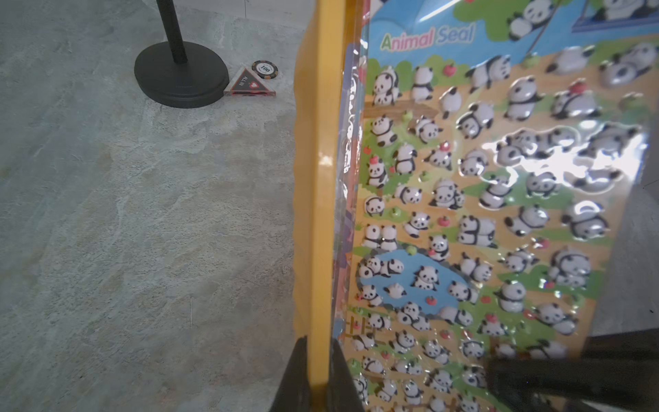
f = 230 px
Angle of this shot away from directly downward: 32 deg
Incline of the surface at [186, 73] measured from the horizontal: 4 deg
